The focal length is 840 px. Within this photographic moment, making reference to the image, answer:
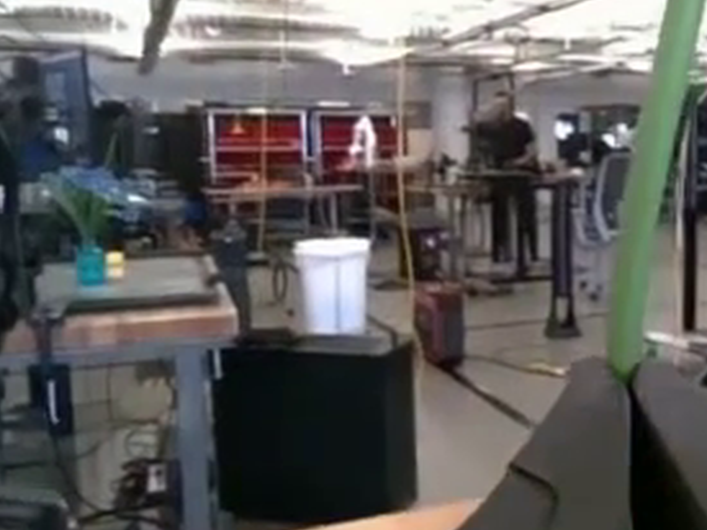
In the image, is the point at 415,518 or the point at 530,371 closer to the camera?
the point at 415,518

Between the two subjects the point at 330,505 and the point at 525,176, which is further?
the point at 525,176

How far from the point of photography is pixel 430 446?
325.8 centimetres

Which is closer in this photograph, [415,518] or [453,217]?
[415,518]

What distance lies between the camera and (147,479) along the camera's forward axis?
2443 millimetres

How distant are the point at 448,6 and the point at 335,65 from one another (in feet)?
2.54

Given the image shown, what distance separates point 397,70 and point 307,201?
0.96 metres

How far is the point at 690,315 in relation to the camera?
415.0cm

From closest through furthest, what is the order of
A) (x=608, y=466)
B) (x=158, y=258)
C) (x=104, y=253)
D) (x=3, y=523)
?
(x=608, y=466), (x=3, y=523), (x=104, y=253), (x=158, y=258)

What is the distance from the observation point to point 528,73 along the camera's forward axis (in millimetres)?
5120

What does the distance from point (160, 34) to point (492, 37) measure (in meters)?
1.94

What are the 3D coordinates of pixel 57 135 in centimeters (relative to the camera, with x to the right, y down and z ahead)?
(-91.8, -41.5, 291.1)

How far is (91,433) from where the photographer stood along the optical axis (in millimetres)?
3045

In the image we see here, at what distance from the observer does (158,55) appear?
17.068 feet

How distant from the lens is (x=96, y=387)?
3463 mm

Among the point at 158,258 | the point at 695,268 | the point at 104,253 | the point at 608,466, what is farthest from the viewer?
the point at 695,268

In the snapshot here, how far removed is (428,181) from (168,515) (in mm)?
3418

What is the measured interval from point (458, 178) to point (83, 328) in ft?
12.10

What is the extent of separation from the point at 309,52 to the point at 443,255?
4.808 feet

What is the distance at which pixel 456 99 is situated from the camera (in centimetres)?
519.2

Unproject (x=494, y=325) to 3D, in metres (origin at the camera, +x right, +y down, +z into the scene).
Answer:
(0.866, 0.367, 5.051)

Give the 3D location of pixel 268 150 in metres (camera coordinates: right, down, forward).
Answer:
(-0.472, -0.675, 5.132)

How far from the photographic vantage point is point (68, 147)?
9.496 feet
